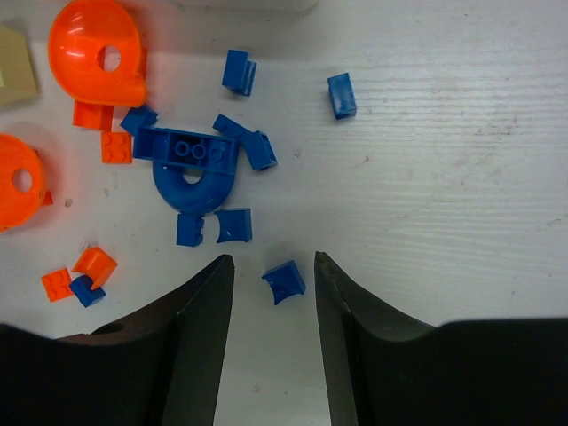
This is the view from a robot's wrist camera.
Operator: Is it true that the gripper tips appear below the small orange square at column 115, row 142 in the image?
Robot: Yes
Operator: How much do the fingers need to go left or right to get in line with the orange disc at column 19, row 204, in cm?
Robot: 13.6 cm left
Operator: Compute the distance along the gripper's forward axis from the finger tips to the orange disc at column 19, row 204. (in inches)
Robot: 1.7 in
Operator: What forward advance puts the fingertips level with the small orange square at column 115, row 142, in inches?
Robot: 2.5 in
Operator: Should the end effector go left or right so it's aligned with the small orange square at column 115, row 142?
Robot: Left
